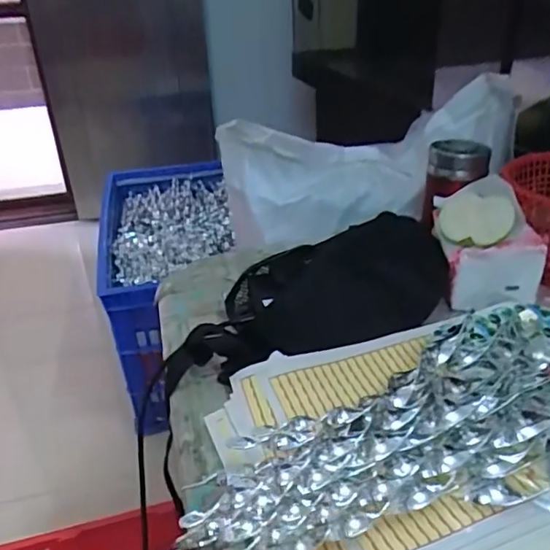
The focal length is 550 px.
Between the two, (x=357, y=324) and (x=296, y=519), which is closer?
(x=296, y=519)

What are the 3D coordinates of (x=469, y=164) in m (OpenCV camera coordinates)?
(0.248, -0.141, 0.706)

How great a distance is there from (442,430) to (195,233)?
1.143 m

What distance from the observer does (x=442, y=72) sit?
2.377 meters

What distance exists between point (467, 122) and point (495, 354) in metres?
0.456

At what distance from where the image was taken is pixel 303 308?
54.8cm

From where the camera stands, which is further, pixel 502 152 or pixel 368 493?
pixel 502 152

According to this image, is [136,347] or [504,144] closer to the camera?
[504,144]

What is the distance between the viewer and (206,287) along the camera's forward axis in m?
0.690

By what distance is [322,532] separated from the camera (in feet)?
1.134

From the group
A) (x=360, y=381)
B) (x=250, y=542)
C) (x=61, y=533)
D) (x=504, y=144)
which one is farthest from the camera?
(x=61, y=533)

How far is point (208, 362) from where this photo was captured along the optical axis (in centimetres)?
53.9

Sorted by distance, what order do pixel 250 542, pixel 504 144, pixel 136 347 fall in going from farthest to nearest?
pixel 136 347 > pixel 504 144 > pixel 250 542

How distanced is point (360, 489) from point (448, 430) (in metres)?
0.087

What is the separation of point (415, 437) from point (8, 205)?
8.817 ft

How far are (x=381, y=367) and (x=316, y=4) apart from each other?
5.220 feet

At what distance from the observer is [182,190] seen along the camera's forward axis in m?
1.777

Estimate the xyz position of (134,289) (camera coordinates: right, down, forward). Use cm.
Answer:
(-29.0, 3.1, 114.2)

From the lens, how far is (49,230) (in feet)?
8.497

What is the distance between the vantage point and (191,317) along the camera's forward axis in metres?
0.629

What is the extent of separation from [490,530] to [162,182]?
1.599 m

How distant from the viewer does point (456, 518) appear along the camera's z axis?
38.5cm

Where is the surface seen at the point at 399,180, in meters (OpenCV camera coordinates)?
(0.191, -0.145, 0.849)
